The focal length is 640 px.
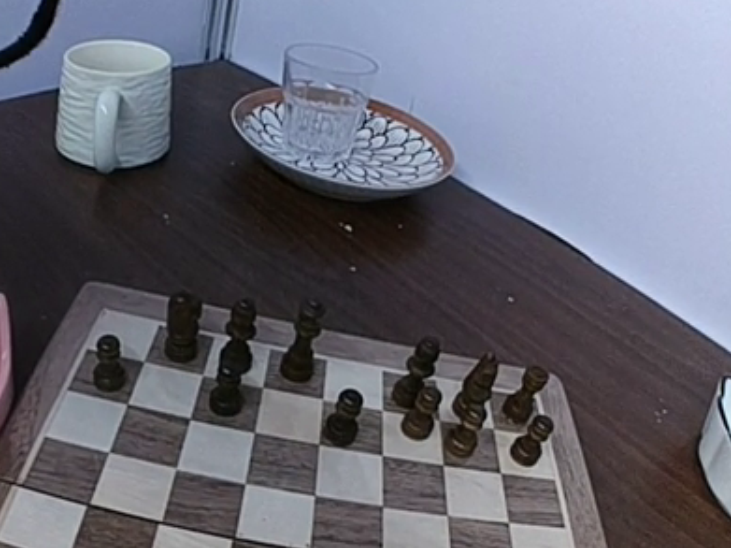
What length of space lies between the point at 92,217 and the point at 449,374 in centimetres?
27.6

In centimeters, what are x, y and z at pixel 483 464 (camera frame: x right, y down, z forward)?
(5.9, 9.4, 30.3)

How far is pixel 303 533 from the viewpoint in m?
0.247

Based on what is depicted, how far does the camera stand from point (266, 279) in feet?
1.388

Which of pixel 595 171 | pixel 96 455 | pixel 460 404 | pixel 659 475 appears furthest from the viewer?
pixel 595 171

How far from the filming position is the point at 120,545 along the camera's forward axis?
219 mm

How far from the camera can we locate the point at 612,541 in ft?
1.012

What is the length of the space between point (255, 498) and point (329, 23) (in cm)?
58.9

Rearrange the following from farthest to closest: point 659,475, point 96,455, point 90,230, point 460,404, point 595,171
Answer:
point 595,171 > point 90,230 > point 659,475 > point 460,404 > point 96,455

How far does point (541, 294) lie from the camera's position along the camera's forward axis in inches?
19.48

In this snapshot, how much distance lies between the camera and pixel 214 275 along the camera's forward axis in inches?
16.21

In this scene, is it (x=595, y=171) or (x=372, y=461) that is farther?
(x=595, y=171)

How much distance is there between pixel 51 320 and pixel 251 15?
56.3 cm

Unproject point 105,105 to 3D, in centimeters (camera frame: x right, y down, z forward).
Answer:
(-18.8, -12.4, 42.7)

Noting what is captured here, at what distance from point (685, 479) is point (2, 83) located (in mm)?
738

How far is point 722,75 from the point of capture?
46.7cm

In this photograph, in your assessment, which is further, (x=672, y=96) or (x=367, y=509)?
(x=672, y=96)

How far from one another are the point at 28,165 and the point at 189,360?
281mm

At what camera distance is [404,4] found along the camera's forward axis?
634 millimetres

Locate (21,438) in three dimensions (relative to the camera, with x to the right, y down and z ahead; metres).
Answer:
(-0.149, 0.072, 0.243)

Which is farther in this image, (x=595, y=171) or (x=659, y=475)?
(x=595, y=171)

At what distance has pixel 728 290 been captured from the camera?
1.694ft

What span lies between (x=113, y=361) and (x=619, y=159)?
46.8 centimetres
